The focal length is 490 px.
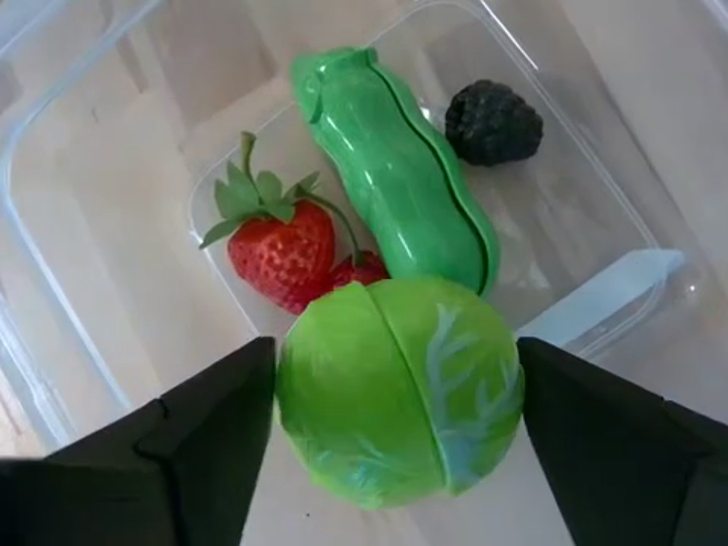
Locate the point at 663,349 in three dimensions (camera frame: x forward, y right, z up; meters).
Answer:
(0.142, 0.087, -0.022)

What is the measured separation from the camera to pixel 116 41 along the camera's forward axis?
17.1 centimetres

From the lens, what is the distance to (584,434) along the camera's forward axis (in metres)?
0.081

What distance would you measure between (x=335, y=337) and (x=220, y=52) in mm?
119

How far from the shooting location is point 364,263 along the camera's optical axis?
0.467ft

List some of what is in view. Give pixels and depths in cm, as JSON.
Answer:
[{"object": "long green pod", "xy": [395, 181], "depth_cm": 12.9}, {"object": "dark berry", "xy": [493, 123], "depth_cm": 13.4}, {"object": "strawberry", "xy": [278, 249], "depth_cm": 13.5}]

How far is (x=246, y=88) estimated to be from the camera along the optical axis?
0.163 meters

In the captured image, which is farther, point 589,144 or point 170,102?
point 170,102

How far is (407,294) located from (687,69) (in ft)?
0.366

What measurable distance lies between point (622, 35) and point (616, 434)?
121mm

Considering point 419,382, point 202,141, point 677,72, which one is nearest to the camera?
point 419,382

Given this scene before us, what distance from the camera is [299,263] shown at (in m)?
0.136

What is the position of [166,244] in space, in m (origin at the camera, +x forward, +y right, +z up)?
(0.169, -0.068, 0.010)

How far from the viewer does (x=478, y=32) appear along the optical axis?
0.151 metres

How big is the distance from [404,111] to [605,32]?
0.066 m

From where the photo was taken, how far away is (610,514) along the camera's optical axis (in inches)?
2.96

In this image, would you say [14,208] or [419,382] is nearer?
[419,382]

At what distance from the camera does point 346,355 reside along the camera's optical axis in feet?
0.304
